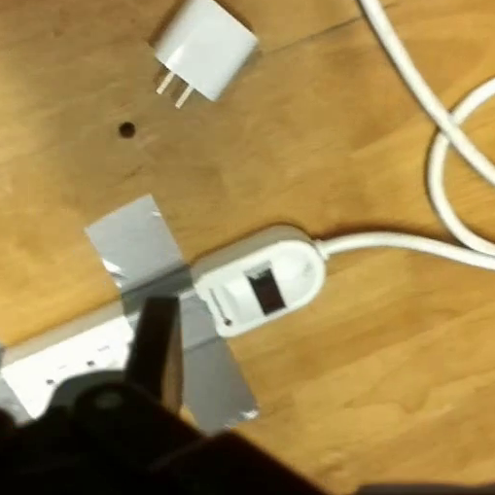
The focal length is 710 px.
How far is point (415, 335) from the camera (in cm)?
52.3
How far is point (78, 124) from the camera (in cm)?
40.9
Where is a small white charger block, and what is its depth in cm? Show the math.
Location: (203, 49)
Edges: (164, 30), (231, 79)
Size in pixels = sqrt((231 - 164)**2 + (79 - 30)**2) = 83 px
Real size ~ 4.3 cm
Depth = focal length * real size / size in pixels = 710 * 4.3 / 83 = 36.8 cm
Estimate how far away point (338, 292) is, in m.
0.493
